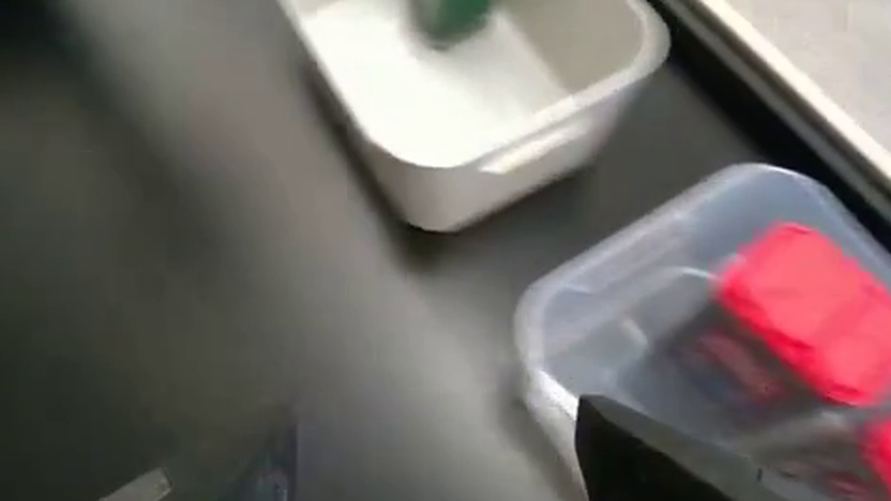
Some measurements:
**Trimming the picture from its left side, which would disappear sooner: the red lid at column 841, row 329 or the green-lidded jar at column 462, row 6?
[A] the red lid
[B] the green-lidded jar**
[B] the green-lidded jar

**Moving rightward in the image from the red lid, is the gripper heading toward or away from the green-lidded jar?
[A] away from
[B] toward**
[A] away from

**Making a collage where they overlap and the real depth order is kept, which of the red lid or the green-lidded jar goes in front?
[A] the green-lidded jar
[B] the red lid**
[B] the red lid

